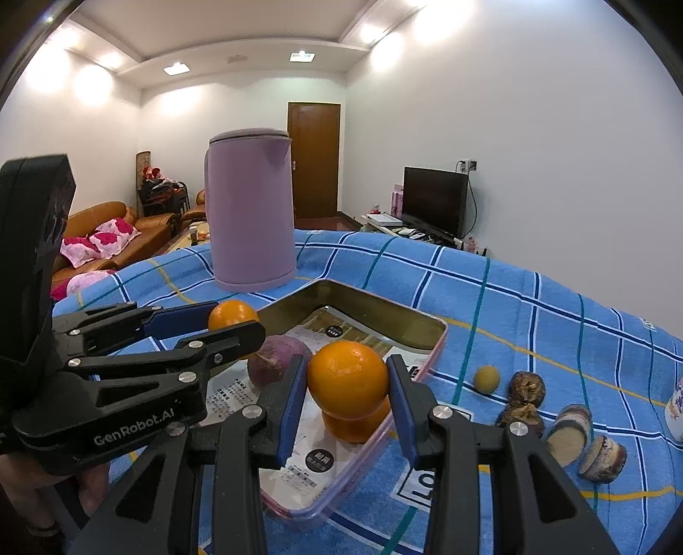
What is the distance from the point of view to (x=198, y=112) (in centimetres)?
291.9

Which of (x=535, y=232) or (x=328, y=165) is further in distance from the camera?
(x=328, y=165)

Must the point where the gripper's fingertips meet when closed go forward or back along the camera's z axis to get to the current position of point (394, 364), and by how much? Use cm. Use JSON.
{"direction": "back", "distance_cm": 2.3}

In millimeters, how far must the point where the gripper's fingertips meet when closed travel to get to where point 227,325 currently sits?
75

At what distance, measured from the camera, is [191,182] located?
3382 mm

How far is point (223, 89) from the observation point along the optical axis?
2.870 m

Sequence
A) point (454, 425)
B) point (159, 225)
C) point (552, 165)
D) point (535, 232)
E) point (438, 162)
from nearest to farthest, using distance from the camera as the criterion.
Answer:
point (454, 425), point (552, 165), point (535, 232), point (438, 162), point (159, 225)

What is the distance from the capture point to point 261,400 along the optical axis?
0.085m

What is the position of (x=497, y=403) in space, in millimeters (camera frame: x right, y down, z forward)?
(137, 98, 192)

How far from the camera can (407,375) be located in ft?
0.320

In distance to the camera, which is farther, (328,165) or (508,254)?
(328,165)

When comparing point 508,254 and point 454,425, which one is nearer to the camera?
point 454,425

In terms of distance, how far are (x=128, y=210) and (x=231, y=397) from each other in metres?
3.656

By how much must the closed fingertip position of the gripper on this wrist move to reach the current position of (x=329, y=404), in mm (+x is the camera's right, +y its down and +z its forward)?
(-8, 9, -27)

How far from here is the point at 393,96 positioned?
87.33 inches

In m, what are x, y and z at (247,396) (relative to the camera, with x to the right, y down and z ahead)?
(-0.080, 0.084, 0.194)

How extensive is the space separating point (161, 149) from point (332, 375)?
15.455ft

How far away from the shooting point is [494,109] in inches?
45.41

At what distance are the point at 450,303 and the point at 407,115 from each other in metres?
2.534

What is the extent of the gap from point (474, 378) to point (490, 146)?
1.700 metres

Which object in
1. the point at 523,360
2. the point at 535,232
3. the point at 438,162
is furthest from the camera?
the point at 438,162

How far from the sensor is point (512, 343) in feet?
0.824

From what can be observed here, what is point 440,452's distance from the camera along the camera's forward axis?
0.060 metres

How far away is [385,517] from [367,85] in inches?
155.38

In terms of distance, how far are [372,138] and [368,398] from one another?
3408 millimetres

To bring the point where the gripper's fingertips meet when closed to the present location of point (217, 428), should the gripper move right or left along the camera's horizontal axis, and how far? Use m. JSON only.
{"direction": "left", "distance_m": 0.042}

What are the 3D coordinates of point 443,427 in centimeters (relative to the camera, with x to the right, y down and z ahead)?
(2.9, 3.9, 6.6)
